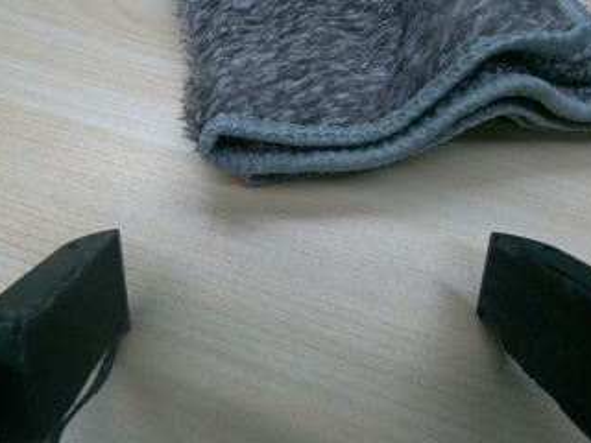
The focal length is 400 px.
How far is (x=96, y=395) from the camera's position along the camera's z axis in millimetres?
88

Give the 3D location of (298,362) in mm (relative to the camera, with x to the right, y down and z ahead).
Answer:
(1, 33, 95)

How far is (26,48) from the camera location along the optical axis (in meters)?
0.139

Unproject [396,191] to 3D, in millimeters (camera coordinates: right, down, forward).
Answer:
(29, -9, 119)

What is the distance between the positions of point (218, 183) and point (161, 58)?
5.9cm

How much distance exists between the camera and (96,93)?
5.15 inches

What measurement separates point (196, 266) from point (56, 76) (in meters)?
0.090

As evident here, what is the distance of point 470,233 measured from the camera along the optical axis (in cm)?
11.4

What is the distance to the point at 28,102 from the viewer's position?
12.7 centimetres

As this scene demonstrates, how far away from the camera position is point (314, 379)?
0.093m

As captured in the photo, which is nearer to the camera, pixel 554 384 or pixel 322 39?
pixel 554 384

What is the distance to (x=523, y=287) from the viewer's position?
77 mm

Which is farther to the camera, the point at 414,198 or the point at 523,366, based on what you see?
the point at 414,198

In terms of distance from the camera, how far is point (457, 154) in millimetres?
127

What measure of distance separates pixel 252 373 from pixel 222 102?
66mm

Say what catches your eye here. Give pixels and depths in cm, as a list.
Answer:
- towel (394, 83): 11.2 cm

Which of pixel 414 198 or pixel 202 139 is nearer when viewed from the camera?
pixel 202 139
